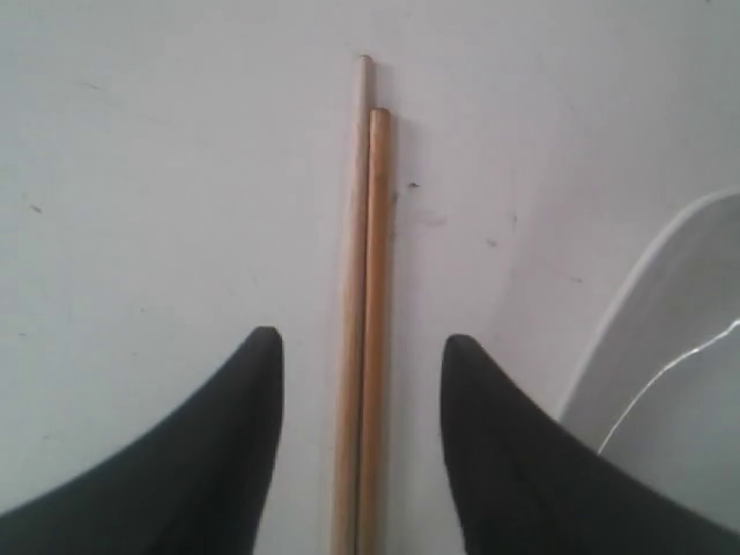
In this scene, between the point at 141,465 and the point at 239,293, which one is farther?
the point at 239,293

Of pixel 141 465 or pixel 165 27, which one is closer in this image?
pixel 141 465

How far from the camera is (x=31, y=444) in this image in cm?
19.0

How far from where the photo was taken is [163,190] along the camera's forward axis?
7.92 inches

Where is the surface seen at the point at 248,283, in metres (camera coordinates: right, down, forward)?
(-0.042, 0.011, 0.196)

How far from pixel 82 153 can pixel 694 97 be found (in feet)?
0.709

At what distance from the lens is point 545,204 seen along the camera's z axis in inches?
7.77

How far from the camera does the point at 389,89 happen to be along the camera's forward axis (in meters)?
0.205

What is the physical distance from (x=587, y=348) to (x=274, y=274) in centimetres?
10.7

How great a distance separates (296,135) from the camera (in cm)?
20.3

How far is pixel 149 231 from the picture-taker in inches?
7.84

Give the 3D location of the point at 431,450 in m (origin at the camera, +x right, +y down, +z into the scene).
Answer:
(0.021, 0.065, 0.187)

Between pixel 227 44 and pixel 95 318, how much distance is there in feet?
0.352

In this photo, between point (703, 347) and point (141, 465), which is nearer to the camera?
point (141, 465)

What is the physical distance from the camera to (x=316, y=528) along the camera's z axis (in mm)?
185

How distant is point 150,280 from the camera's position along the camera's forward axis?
197 mm

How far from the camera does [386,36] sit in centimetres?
20.8

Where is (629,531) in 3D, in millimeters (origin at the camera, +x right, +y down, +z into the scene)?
(28, 30, 62)

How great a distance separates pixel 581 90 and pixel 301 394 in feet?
0.471

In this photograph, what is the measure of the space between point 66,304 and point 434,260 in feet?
0.415

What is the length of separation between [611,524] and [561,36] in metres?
0.183
